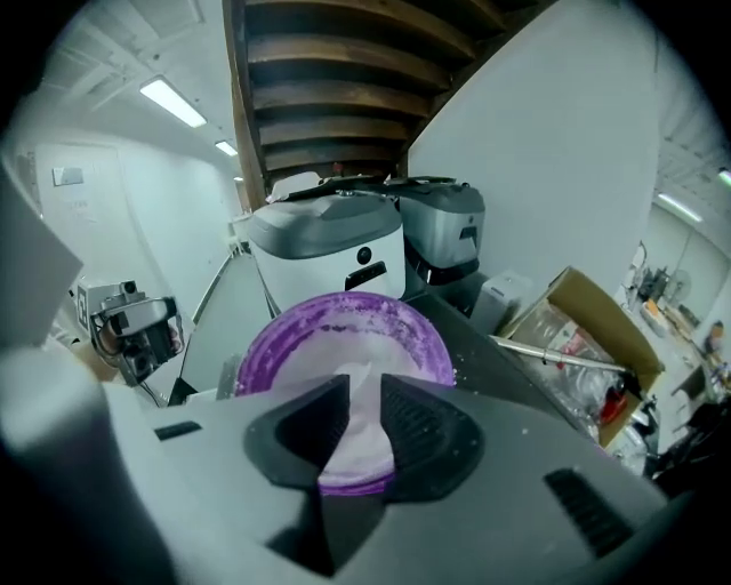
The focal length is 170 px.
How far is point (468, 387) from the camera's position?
0.757 feet

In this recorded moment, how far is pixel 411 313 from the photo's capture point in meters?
0.159

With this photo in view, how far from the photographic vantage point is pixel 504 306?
2.116 ft

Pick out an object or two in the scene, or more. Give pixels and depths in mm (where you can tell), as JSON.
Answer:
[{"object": "purple tub", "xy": [265, 344], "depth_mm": 146}, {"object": "darker grey machine", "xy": [444, 230], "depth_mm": 776}, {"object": "pale scoop", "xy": [360, 429]}, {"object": "white washing machine", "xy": [332, 269], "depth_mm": 451}, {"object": "metal rod", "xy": [556, 353]}, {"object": "open cardboard box", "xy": [600, 314]}]

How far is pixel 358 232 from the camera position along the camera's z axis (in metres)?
0.452

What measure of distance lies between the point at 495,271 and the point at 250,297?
2598 mm

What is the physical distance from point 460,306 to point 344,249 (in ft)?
3.730

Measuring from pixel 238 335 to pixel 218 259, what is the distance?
2.107 meters

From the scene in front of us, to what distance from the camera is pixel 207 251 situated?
2262 millimetres

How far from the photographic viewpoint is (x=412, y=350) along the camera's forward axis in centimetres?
17.3

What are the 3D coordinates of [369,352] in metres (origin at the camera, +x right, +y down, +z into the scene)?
(0.005, 0.077, 0.200)

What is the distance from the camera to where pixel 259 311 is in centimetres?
178.4

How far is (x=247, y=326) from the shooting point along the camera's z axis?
1599 mm

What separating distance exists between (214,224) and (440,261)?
3.887m

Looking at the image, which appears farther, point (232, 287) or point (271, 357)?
point (232, 287)

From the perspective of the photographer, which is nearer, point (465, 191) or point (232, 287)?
point (465, 191)

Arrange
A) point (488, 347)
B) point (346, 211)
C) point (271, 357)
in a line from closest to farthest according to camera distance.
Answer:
point (271, 357) < point (488, 347) < point (346, 211)

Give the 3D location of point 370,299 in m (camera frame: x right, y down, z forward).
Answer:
(0.006, 0.012, 0.185)
